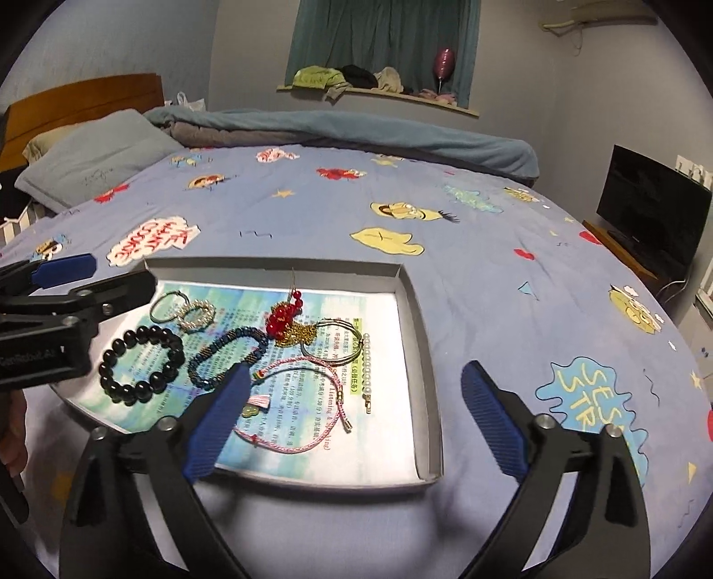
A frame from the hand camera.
the bed @ 468,276 camera depth - 12.2 inches
lens-to-shallow tray @ 419,339 distance - 7.4 inches
the spot at 481,186 distance from lens - 28.5 inches
front-most of the spot at 250,163, the spot at 484,163 - the spot at 250,163
Distance (the spot at 288,71, the bed @ 468,276) - 88.8 inches
the spot at 124,295/the spot at 288,71 closer to camera - the spot at 124,295
